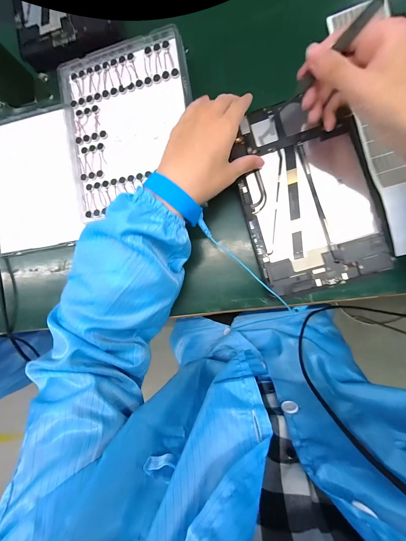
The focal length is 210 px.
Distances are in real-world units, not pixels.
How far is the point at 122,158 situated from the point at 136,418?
0.307 m

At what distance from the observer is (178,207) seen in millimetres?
212

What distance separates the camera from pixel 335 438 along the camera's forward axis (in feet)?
0.718

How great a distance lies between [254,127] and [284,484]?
42.8cm

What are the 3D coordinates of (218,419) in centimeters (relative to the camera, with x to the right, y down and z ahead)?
(1.3, 13.1, 18.8)

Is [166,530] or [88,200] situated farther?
[88,200]

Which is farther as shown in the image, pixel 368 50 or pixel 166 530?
pixel 368 50

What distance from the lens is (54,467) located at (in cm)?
17.5

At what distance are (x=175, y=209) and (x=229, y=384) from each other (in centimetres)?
18.7

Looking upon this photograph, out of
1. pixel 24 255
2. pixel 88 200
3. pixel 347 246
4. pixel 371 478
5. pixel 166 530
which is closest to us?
pixel 166 530

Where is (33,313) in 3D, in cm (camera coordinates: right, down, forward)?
(-27.7, 7.0, 35.0)

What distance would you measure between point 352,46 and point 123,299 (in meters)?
0.330

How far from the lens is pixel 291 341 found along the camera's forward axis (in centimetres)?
38.5

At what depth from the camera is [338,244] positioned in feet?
0.847

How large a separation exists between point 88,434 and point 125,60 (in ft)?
1.406

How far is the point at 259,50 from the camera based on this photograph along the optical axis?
34.2 centimetres

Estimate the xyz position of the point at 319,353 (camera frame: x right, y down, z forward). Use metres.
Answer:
(0.193, 0.139, 0.356)

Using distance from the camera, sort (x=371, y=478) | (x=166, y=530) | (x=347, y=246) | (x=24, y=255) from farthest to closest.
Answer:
(x=24, y=255) > (x=347, y=246) > (x=371, y=478) > (x=166, y=530)

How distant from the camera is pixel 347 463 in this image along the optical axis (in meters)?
0.193

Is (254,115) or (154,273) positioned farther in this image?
(254,115)

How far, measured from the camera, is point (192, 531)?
13.1 centimetres

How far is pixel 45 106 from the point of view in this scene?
1.089 ft

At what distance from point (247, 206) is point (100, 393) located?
270 millimetres
